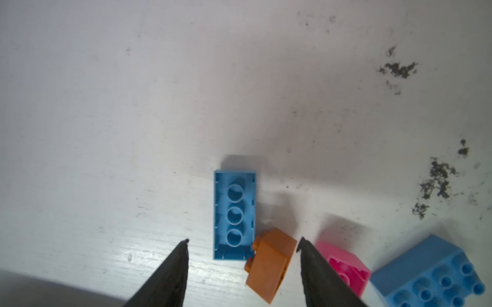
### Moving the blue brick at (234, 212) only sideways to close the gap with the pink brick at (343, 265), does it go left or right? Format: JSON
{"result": "right"}

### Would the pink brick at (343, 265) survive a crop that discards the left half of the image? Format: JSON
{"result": "yes"}

